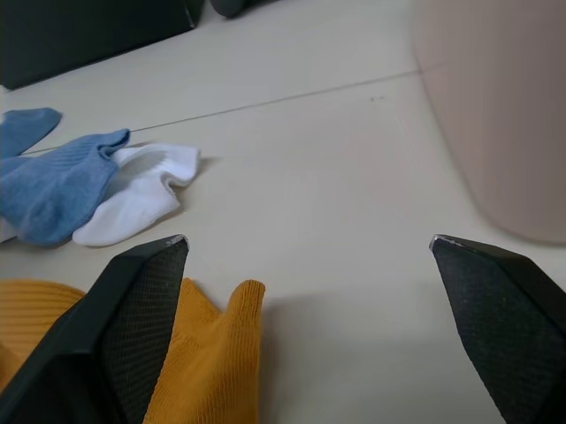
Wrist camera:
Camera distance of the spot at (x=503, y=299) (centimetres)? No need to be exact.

7

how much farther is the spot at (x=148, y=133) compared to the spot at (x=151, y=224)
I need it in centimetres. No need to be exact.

8

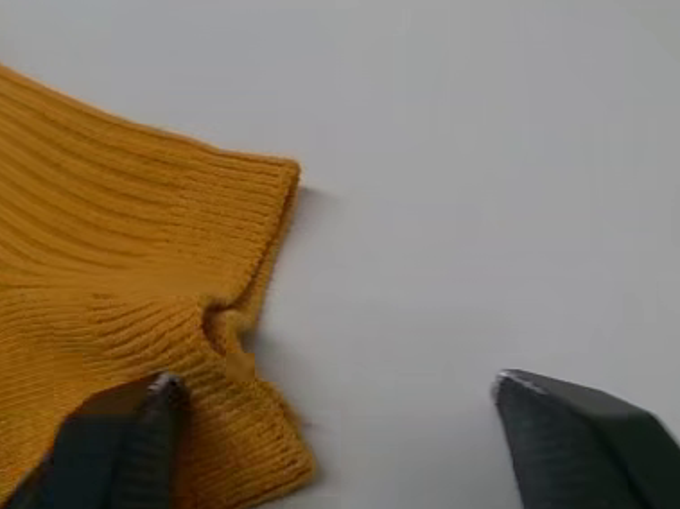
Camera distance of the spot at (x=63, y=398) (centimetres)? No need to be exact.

10

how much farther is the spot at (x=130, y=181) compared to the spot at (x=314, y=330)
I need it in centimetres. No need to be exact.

2

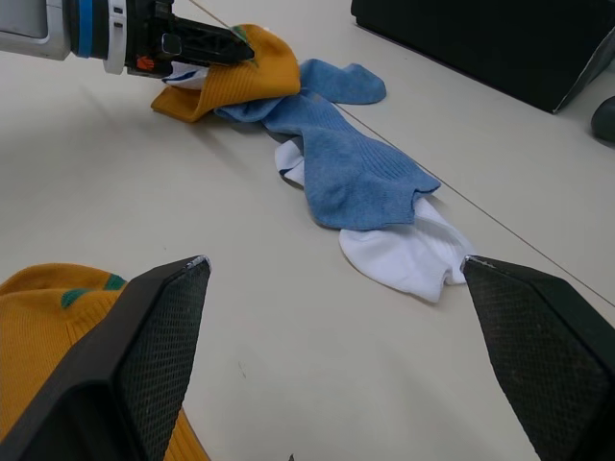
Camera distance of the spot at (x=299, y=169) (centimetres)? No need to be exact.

30

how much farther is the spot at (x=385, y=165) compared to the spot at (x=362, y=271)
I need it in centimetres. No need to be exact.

4

